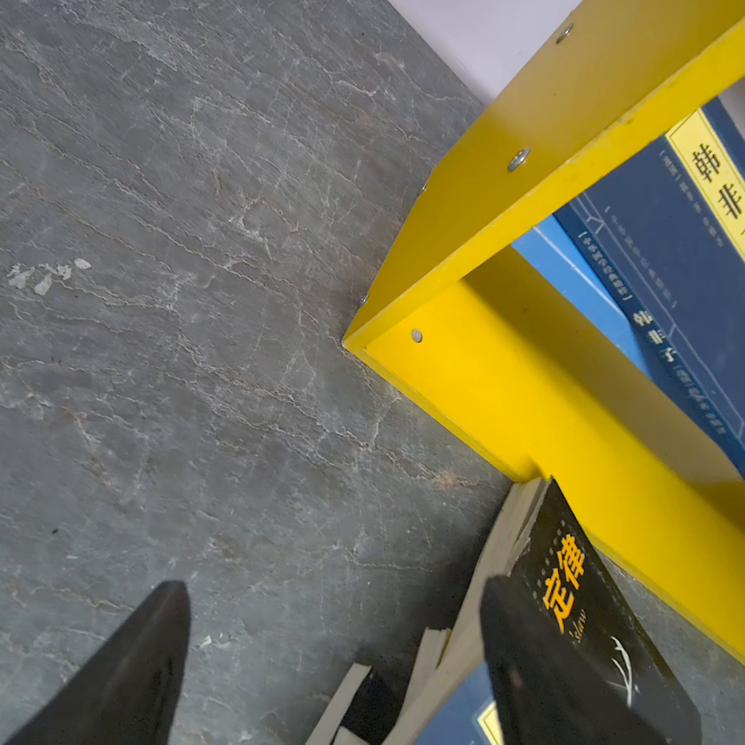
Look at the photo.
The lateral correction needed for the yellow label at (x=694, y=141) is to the right.
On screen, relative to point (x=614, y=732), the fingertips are higher.
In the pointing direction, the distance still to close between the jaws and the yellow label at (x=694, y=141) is 0.16 m.
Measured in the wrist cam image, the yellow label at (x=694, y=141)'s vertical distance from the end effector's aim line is 0.09 m up.
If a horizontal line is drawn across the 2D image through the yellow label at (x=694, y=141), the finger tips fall below it.
